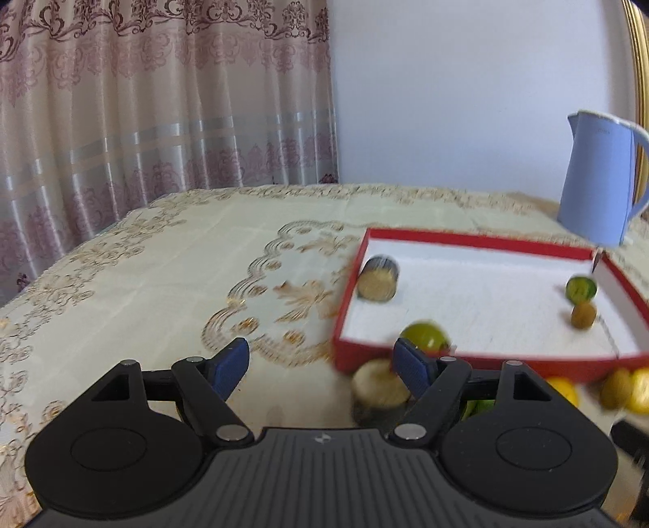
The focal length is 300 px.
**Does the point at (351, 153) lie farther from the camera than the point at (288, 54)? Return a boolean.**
True

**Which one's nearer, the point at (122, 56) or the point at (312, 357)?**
The point at (312, 357).

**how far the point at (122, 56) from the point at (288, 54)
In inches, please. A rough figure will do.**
26 inches.

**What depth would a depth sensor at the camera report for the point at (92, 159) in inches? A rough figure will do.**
22 inches.

